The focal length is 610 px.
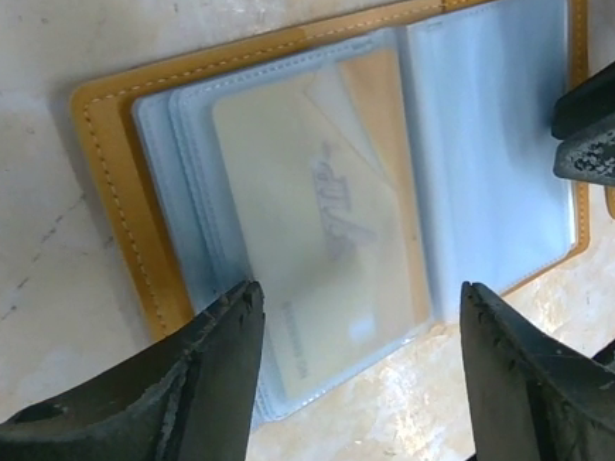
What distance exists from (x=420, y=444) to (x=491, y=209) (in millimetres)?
92

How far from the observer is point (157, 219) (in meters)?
0.148

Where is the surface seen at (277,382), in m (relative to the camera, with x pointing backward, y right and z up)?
(-0.168, -0.008, -0.041)

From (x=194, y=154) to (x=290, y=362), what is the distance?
63mm

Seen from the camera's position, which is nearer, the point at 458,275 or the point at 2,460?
the point at 2,460

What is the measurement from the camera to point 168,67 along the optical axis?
14.1 centimetres

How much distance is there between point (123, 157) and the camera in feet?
0.465

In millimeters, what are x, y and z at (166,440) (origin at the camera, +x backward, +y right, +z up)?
(-80, -18, -27)

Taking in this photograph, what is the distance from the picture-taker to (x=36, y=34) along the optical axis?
129 mm

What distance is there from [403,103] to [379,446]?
119 mm

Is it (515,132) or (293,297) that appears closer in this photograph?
(293,297)

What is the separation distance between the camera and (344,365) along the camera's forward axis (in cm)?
17.9

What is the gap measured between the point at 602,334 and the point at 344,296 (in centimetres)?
14.8

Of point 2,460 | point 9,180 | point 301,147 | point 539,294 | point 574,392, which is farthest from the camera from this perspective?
point 539,294

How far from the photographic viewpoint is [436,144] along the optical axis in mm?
174

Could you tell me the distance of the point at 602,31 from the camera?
0.202 meters

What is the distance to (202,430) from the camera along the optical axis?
0.321 feet
